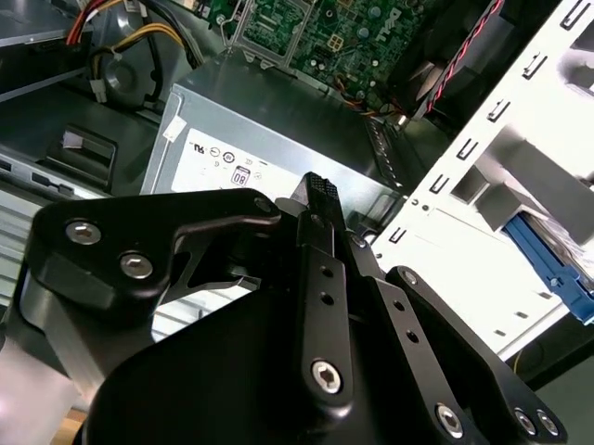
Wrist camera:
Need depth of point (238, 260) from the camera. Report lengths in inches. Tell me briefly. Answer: Point (238, 260) is at a depth of 4.3 inches.
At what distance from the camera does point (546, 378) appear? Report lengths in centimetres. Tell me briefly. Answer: Point (546, 378) appears at a camera distance of 177.3 centimetres.
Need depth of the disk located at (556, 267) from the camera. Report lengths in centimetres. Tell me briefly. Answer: The z-distance from the camera to the disk located at (556, 267) is 28.7 centimetres.
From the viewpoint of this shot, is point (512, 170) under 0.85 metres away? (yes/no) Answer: Yes.
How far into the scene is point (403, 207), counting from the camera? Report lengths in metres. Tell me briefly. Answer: From the viewpoint of this photo, point (403, 207) is 0.202 metres away.
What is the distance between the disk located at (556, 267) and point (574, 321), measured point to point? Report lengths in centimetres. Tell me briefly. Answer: From the disk located at (556, 267) to point (574, 321) it is 169.3 centimetres.
